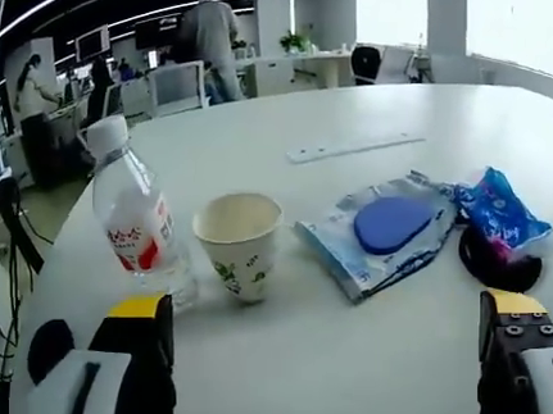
**Question:** What's nearer the camera in this picture, the round white table at pixel (371,368) or the white power strip at pixel (348,146)?
**Answer:** The round white table is closer.

**Question:** What's nearer the camera in this picture, the point at (170,27) or the red label at pixel (135,233)?
**Answer:** The red label at pixel (135,233) is closer.

**Question:** What's nearer the camera in this picture, the point at (454,327) or the point at (225,87)?
**Answer:** The point at (454,327) is closer.

**Question:** What's nearer the camera in this picture, the point at (184,40) or the point at (429,150)?
**Answer:** The point at (429,150) is closer.

**Question:** What's nearer the camera in this picture, the point at (424,10) or the point at (341,222)?
**Answer:** The point at (341,222) is closer.

**Question:** Please estimate how far the white power strip at pixel (348,146) lies from the round white table at pixel (371,368). Use centimeters.
**Answer:** Roughly 41.3 centimeters in a straight line.

